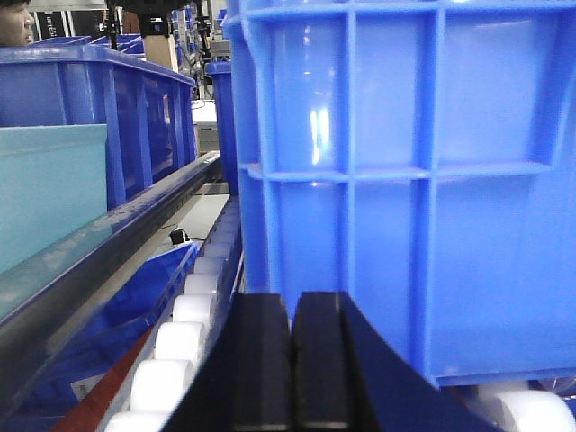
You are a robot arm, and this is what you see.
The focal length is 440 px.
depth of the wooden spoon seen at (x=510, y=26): No wooden spoon in view
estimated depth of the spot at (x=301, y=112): 0.182 m
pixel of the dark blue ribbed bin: (x=405, y=180)
